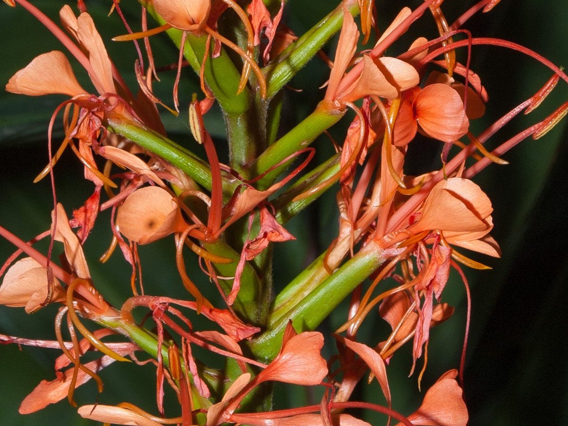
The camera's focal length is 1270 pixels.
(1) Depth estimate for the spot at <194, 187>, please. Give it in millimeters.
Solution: Roughly 300 millimeters
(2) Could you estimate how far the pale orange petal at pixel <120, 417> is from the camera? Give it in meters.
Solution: Roughly 0.280 meters
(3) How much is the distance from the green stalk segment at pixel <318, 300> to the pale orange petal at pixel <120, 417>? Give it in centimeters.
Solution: Roughly 5.3 centimeters
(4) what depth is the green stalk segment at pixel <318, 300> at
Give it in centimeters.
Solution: Roughly 29.8 centimeters
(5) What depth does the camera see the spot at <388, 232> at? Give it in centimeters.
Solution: Roughly 29.9 centimeters
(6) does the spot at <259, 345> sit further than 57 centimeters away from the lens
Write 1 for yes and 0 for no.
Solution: 0
